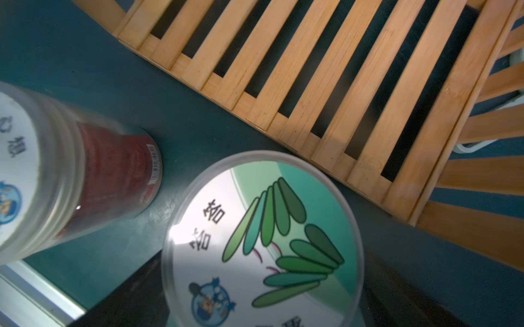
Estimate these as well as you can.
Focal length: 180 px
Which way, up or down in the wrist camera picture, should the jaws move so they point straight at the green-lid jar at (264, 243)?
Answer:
Up
